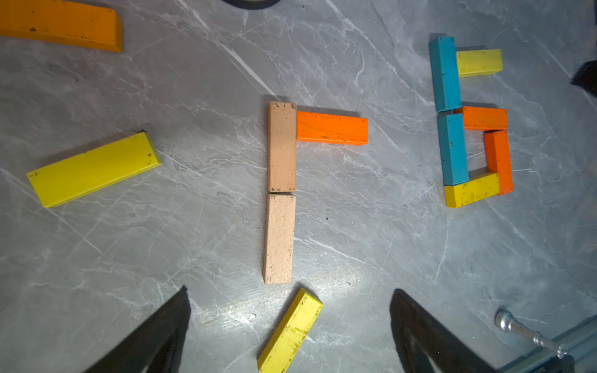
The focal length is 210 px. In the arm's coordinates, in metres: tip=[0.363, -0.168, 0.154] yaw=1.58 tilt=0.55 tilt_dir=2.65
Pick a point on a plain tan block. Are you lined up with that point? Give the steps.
Plain tan block: at (280, 202)
Spot straight below the gripper: (256, 233)
Gap right in the image ≈ 0.024 m
Gap up in the image ≈ 0.032 m
Image right, in the arm's axes = (cos(yaw), sin(yaw)) = (cos(1.58), sin(1.58)) = (-0.009, 1.000)
Image up, in the arm's axes = (-sin(yaw), cos(yaw)) = (-1.000, -0.009)
Move = gap right × image right + gap up × image up = 0.024 × (-0.009, 1.000) + 0.032 × (-1.000, -0.009) = (-0.032, 0.024) m
Goal = tip + move = (0.363, -0.168) + (-0.032, 0.024) = (0.331, -0.144) m
Distance to move = √((-0.032)² + 0.024²) = 0.040 m
Lined up (within 0.02 m)? 0.040 ≥ 0.02, so no
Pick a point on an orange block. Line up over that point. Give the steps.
Orange block: at (482, 118)
Spot straight below the gripper: (256, 233)
Gap right in the image ≈ 0.317 m
Gap up in the image ≈ 0.137 m
Image right, in the arm's axes = (cos(yaw), sin(yaw)) = (cos(1.58), sin(1.58)) = (-0.009, 1.000)
Image up, in the arm's axes = (-sin(yaw), cos(yaw)) = (-1.000, -0.009)
Move = gap right × image right + gap up × image up = 0.317 × (-0.009, 1.000) + 0.137 × (-1.000, -0.009) = (-0.140, 0.316) m
Goal = tip + move = (0.363, -0.168) + (-0.140, 0.316) = (0.223, 0.148) m
Distance to move = √((-0.140)² + 0.316²) = 0.346 m
Lined up already (within 0.02 m)? 0.346 ≥ 0.02, so no
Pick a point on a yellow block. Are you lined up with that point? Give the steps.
Yellow block: at (96, 168)
Spot straight below the gripper: (256, 233)
Gap right in the image ≈ -0.136 m
Gap up in the image ≈ 0.063 m
Image right, in the arm's axes = (cos(yaw), sin(yaw)) = (cos(1.58), sin(1.58)) = (-0.009, 1.000)
Image up, in the arm's axes = (-sin(yaw), cos(yaw)) = (-1.000, -0.009)
Move = gap right × image right + gap up × image up = -0.136 × (-0.009, 1.000) + 0.063 × (-1.000, -0.009) = (-0.062, -0.137) m
Goal = tip + move = (0.363, -0.168) + (-0.062, -0.137) = (0.301, -0.305) m
Distance to move = √((-0.062)² + (-0.137)²) = 0.150 m
Lined up (within 0.02 m)? 0.150 ≥ 0.02, so no
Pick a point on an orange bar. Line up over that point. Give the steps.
Orange bar: at (328, 128)
Spot straight below the gripper: (256, 233)
Gap right in the image ≈ 0.079 m
Gap up in the image ≈ 0.108 m
Image right, in the arm's axes = (cos(yaw), sin(yaw)) = (cos(1.58), sin(1.58)) = (-0.009, 1.000)
Image up, in the arm's axes = (-sin(yaw), cos(yaw)) = (-1.000, -0.009)
Move = gap right × image right + gap up × image up = 0.079 × (-0.009, 1.000) + 0.108 × (-1.000, -0.009) = (-0.109, 0.078) m
Goal = tip + move = (0.363, -0.168) + (-0.109, 0.078) = (0.254, -0.090) m
Distance to move = √((-0.109)² + 0.078²) = 0.134 m
Lined up already (within 0.02 m)? 0.134 ≥ 0.02, so no
